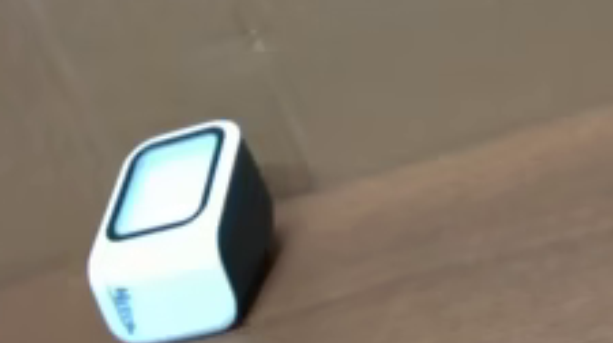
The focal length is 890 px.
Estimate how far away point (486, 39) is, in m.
0.612
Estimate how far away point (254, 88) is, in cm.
63.9
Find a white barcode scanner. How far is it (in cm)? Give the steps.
Location: (186, 230)
Endpoints: (87, 258), (270, 213)
Apparent size = sqrt((270 - 87)^2 + (258 - 213)^2) = 188 px
True size: about 11.5 cm
Distance from the camera = focal length * true size / apparent size = 890 * 11.5 / 188 = 54.4 cm
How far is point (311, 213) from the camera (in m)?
0.631
